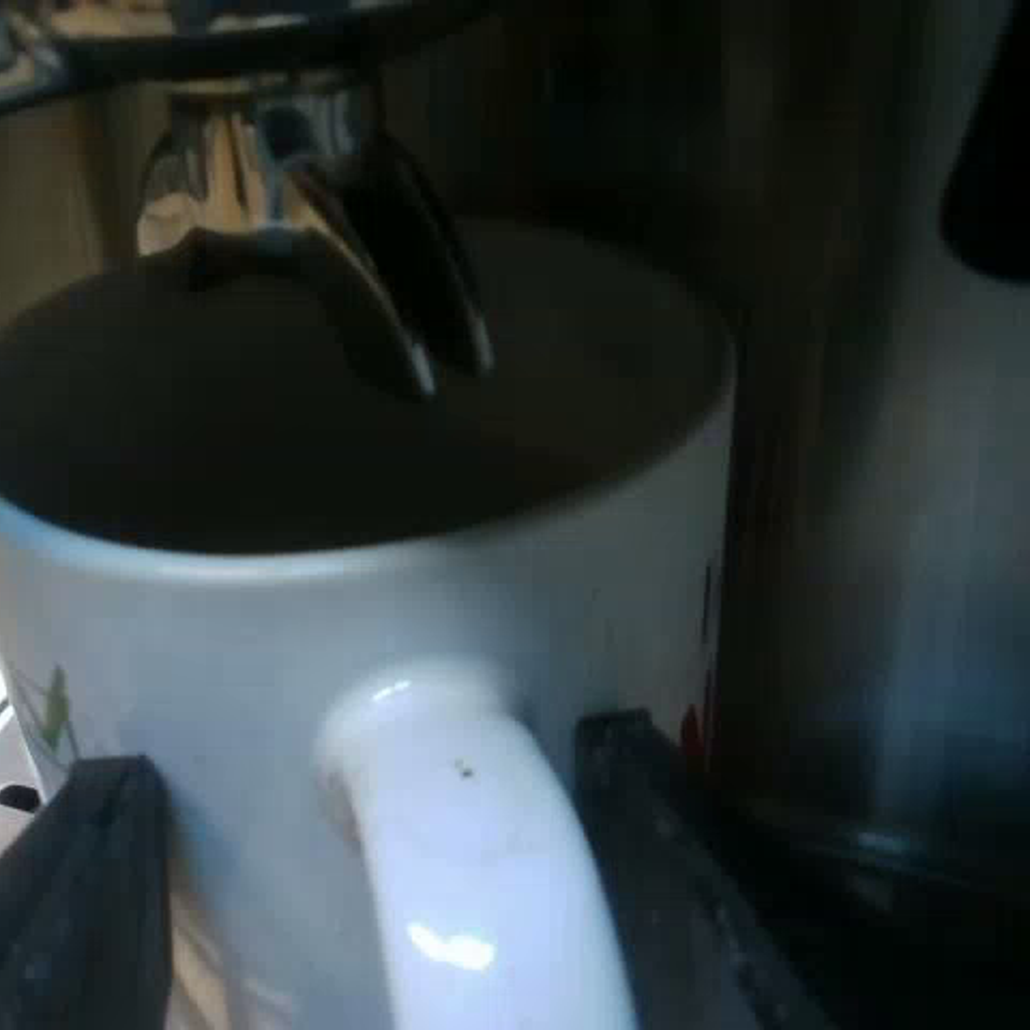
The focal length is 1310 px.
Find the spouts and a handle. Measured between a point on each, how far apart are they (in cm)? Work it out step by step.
Spouts: pixel (398, 280), depth ≈ 12.0 cm
Handle: pixel (483, 902), depth ≈ 9.0 cm
Offset in the image plane ≈ 4.9 cm
Depth offset = 12.0 - 9.0 = 3.0 cm
Distance = √(offset in the image plane² + depth offset²) = √(4.9² + 3.0²) = 5.7 cm
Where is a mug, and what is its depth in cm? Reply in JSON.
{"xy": [258, 644], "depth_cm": 11.0}
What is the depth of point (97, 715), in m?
0.123
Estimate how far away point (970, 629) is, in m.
0.166
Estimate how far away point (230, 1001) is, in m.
0.131
